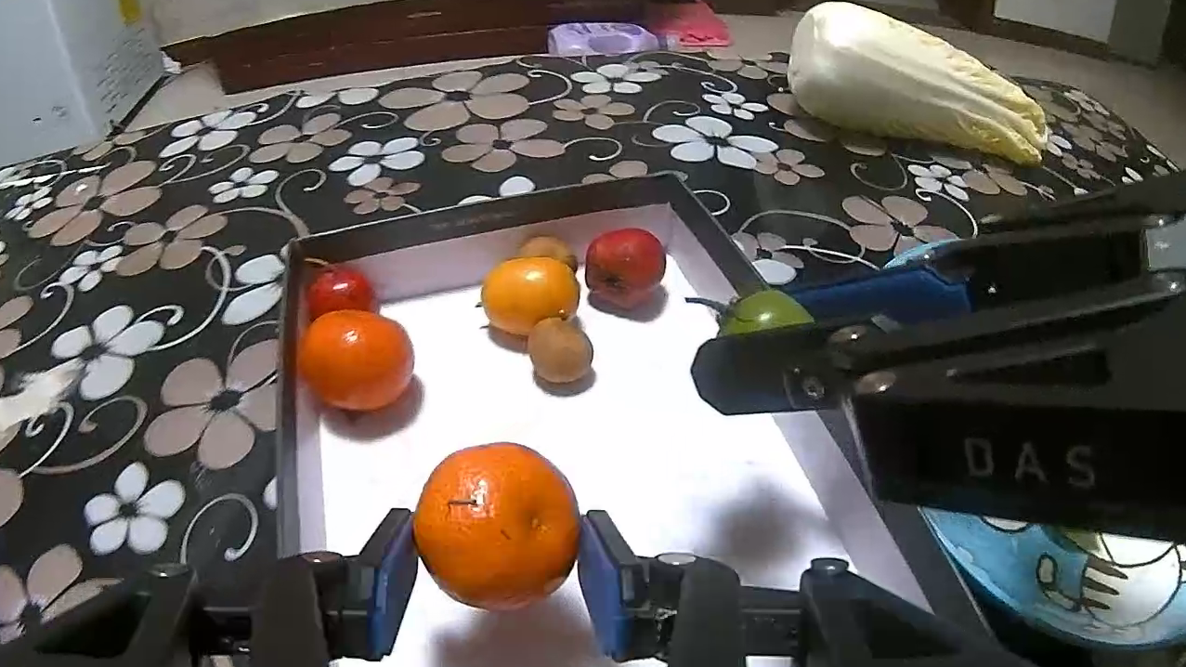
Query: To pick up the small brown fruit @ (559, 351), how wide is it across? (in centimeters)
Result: 2.4 cm
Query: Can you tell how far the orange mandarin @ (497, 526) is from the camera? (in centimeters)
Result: 13.6 cm
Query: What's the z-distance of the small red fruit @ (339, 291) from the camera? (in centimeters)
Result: 27.7 cm
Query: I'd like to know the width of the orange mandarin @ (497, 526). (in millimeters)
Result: 35 mm
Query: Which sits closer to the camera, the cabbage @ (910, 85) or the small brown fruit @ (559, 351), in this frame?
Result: The small brown fruit
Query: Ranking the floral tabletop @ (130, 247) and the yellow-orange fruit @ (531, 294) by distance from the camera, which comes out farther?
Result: The floral tabletop
